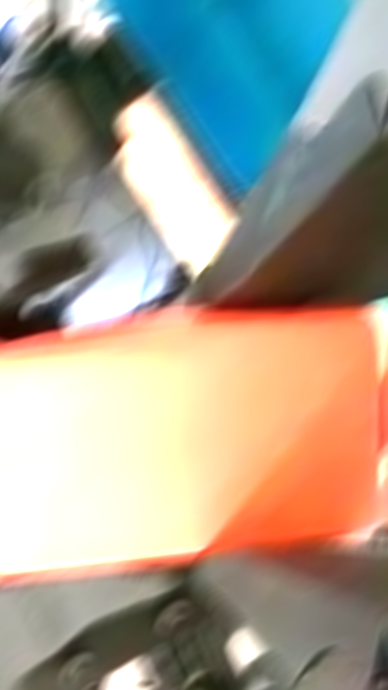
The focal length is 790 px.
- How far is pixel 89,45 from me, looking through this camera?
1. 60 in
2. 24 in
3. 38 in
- 2
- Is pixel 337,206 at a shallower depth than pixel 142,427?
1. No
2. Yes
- 2
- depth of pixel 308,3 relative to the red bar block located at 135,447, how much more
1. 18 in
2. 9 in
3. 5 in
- 1
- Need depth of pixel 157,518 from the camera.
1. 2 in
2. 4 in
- 2
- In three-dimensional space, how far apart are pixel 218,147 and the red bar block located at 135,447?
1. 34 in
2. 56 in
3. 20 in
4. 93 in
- 3
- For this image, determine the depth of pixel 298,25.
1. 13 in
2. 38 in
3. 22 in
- 3
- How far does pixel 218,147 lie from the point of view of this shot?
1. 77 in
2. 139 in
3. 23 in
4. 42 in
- 3
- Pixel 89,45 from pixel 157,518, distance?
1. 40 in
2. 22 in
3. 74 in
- 2
